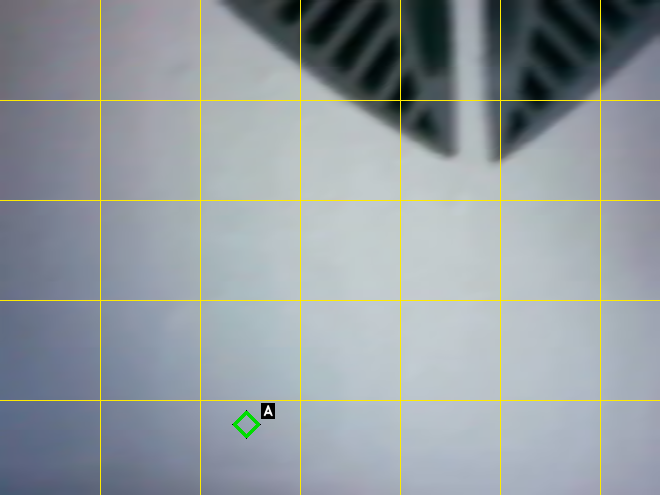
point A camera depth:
24.1 cm
